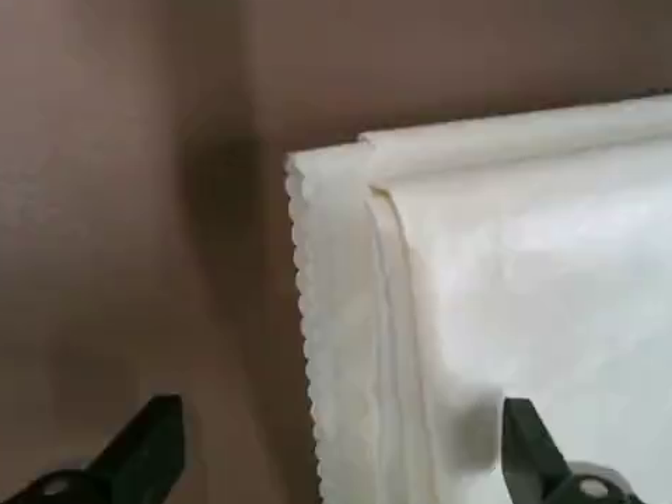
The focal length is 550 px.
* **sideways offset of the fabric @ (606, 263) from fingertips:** right by 78mm
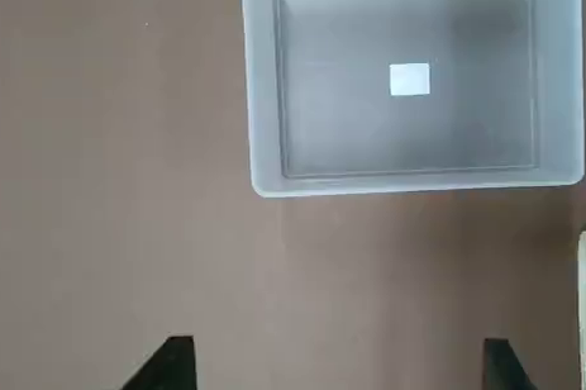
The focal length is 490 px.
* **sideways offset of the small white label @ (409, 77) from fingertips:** right by 49mm
